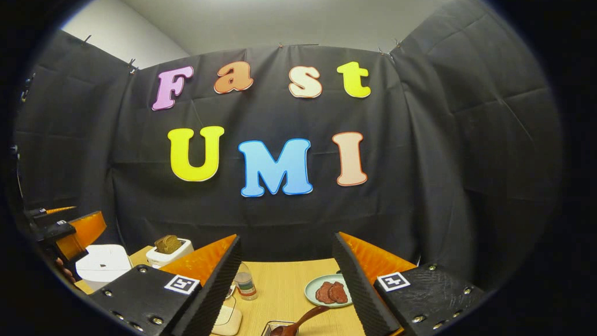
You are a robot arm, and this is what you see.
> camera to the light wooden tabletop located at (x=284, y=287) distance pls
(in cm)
57.1 cm
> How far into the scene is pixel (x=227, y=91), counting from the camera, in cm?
95.2 cm
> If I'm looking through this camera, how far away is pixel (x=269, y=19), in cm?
162.1 cm
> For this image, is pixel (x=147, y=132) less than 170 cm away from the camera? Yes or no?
Yes
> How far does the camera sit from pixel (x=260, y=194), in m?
0.927 m
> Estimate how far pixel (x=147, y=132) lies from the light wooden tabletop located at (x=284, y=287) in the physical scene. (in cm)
112.0 cm
